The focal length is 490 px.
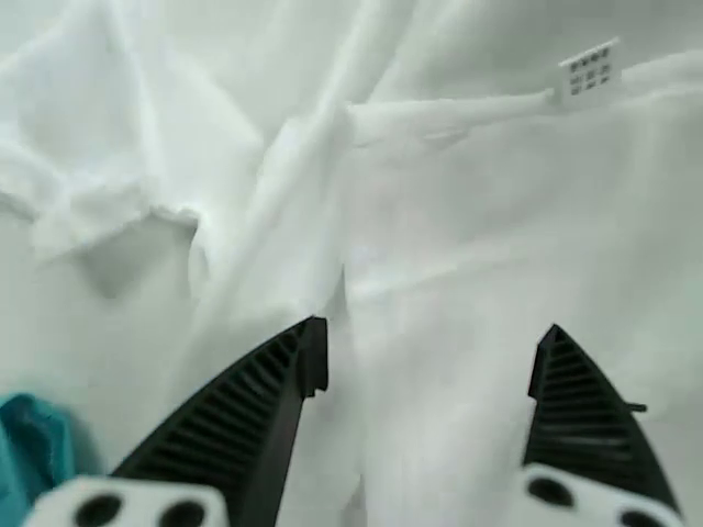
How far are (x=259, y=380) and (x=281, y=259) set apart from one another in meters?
0.08

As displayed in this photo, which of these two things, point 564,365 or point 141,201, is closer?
point 564,365

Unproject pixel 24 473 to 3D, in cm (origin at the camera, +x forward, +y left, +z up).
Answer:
(18.9, 12.5, -8.1)

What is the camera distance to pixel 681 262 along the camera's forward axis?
0.509 ft

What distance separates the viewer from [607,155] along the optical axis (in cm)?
15.6

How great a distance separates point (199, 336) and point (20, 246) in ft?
0.24

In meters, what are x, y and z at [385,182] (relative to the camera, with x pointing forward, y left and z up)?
(0.168, -0.011, 0.027)

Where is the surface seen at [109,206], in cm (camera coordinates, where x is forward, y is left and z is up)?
(17.7, 8.6, 2.0)

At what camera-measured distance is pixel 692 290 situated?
0.15m

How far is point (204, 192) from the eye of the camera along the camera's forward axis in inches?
6.89

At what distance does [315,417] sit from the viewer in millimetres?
187

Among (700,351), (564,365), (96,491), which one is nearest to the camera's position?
(96,491)

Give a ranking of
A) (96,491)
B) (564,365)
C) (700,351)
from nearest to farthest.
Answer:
(96,491) → (564,365) → (700,351)

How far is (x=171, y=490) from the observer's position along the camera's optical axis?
74mm

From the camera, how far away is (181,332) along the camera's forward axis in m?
0.18

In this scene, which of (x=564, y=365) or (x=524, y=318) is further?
(x=524, y=318)

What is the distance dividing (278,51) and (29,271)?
0.12 m

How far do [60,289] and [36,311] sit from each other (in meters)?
0.01

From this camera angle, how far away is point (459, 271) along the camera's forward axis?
0.17 metres

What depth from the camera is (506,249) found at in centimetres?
16.6

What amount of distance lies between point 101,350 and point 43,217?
0.175ft

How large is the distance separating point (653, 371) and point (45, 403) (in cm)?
22.2

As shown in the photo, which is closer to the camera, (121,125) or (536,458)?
(536,458)
